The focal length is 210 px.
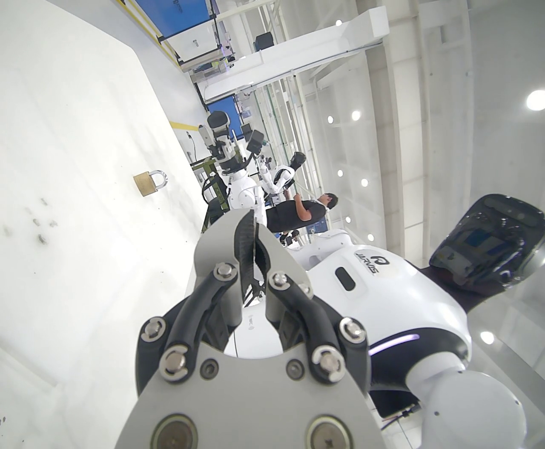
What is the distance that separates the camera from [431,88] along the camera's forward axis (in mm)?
2777

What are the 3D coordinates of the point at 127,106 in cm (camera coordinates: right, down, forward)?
(-31.8, -29.4, 47.6)

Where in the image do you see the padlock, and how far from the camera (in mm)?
(149,183), 415 mm

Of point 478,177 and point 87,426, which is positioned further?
point 478,177

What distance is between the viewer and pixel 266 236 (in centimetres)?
11.9

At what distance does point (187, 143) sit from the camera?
126.17 inches

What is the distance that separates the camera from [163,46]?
3.48 meters

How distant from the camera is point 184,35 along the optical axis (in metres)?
3.53

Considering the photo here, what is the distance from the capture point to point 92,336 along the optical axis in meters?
0.22

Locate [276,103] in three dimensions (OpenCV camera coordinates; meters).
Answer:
(0.477, -3.232, 5.225)

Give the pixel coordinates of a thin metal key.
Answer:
(256, 212)

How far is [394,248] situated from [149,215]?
5354mm

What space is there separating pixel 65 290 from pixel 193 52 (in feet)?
17.86

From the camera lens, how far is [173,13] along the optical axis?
2.87 metres

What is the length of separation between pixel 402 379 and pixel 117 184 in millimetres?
595

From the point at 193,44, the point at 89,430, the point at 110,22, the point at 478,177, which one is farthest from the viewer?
the point at 193,44

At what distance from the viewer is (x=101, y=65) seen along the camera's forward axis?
411mm

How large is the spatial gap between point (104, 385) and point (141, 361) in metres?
0.24

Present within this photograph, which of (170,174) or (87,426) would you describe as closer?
(87,426)
